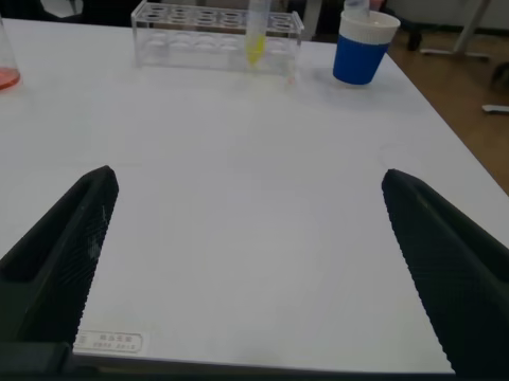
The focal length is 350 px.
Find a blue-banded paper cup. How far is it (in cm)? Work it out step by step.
Position in the image: (367, 36)
Opposite edges: (337, 43), (386, 51)
Size in the image = √((386 − 337)² + (51 − 43)²) = 50 px
Real size ≈ 6.6 cm
Distance from the camera = focal length × real size / size in the image = 350 × 6.6 / 50 = 46.2 cm
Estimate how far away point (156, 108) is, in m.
0.427
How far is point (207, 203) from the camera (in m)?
0.312
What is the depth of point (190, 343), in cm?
21.7
